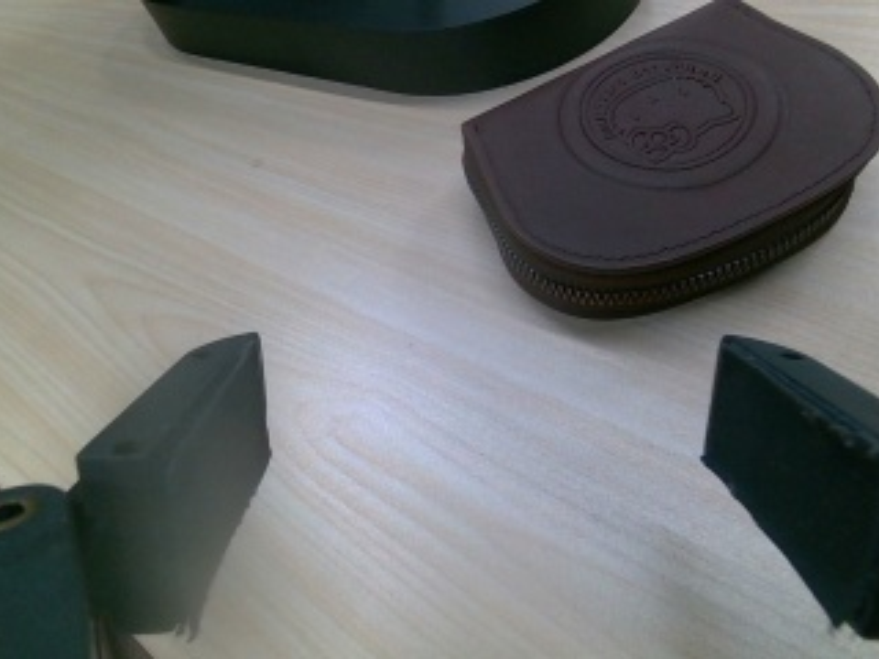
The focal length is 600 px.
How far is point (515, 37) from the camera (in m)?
0.23
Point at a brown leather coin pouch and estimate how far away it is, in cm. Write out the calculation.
Position in the image: (663, 171)
Opposite edges: (500, 251), (863, 74)
Size in pixels = sqrt((863 - 500)^2 + (251 - 74)^2) = 404 px
Actual size ≈ 10.9 cm
Depth = focal length * actual size / size in pixels = 600 * 10.9 / 404 = 16.2 cm
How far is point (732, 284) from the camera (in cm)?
16.5
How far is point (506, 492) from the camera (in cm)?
15.0
